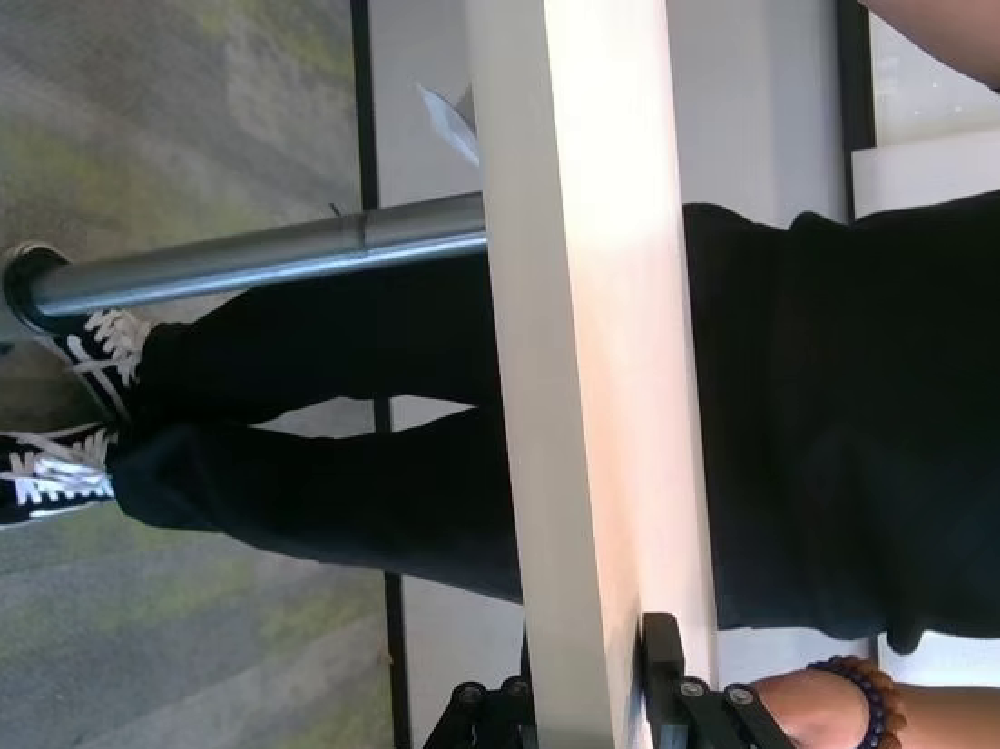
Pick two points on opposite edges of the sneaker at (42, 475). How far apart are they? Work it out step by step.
True size ≈ 9.1 cm
Edges: (39, 436), (47, 518)
Size in pixels = √((47 - 39)² + (518 - 436)²) = 82 px
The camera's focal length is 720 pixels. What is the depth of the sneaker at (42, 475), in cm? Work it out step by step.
Depth = focal length × true size / size in pixels = 720 × 9.1 / 82 = 79.9 cm
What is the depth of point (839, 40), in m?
1.28
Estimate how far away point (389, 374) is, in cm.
72.6
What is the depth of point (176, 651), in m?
1.03
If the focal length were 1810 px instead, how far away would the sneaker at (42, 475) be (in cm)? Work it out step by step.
Depth = focal length × true size / size in pixels = 1810 × 9.1 / 82 = 200.9 cm
